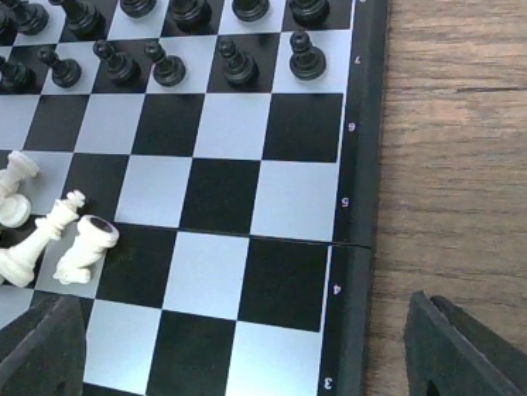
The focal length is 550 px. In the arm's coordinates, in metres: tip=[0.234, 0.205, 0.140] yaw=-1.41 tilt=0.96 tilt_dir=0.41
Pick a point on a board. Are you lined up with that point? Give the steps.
Board: pixel (223, 307)
Spot straight below the gripper: (351, 373)
Offset right in the picture ≈ -0.046 m
Offset up in the picture ≈ 0.024 m
Picture right, in the arm's axes = (cos(yaw), sin(yaw)) = (cos(-1.41), sin(-1.41)) = (0.160, -0.987)
Picture up, in the arm's axes = (-sin(yaw), cos(yaw)) = (0.987, 0.160)
Move = offset right × picture right + offset up × picture up = -0.046 × (0.160, -0.987) + 0.024 × (0.987, 0.160) = (0.016, 0.049) m
Target = tip + move = (0.234, 0.205) + (0.016, 0.049) = (0.250, 0.254) m
Distance to move = √(0.016² + 0.049²) = 0.052 m
Lined up (within 0.02 m)? 0.052 ≥ 0.02, so no
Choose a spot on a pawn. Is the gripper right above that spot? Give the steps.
Pawn: pixel (308, 60)
Spot straight below the gripper: (351, 373)
Offset right in the picture ≈ -0.005 m
Offset up in the picture ≈ 0.120 m
Picture right, in the arm's axes = (cos(yaw), sin(yaw)) = (cos(-1.41), sin(-1.41)) = (0.160, -0.987)
Picture up, in the arm's axes = (-sin(yaw), cos(yaw)) = (0.987, 0.160)
Move = offset right × picture right + offset up × picture up = -0.005 × (0.160, -0.987) + 0.120 × (0.987, 0.160) = (0.118, 0.024) m
Target = tip + move = (0.234, 0.205) + (0.118, 0.024) = (0.352, 0.229) m
Distance to move = √(0.118² + 0.024²) = 0.120 m
Lined up (within 0.02 m)? 0.120 ≥ 0.02, so no
